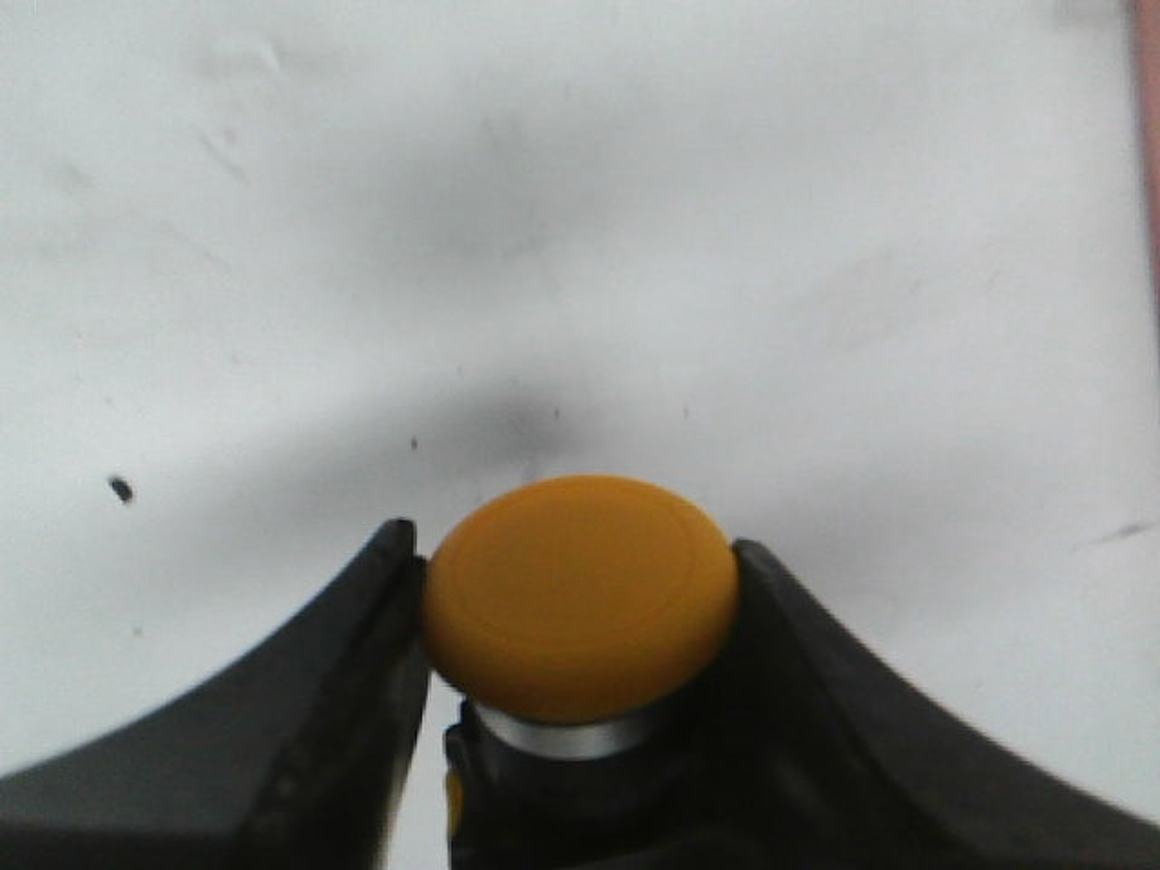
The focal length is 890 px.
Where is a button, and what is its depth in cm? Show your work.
Location: (582, 597)
Opposite edges: (425, 599), (736, 599)
Size in the image = 736 − 425 = 311 px
True size ≈ 3.8 cm
Depth = focal length × true size / size in the image = 890 × 3.8 / 311 = 10.9 cm
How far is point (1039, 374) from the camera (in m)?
0.21
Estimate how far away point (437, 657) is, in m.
0.10
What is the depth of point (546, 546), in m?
0.11
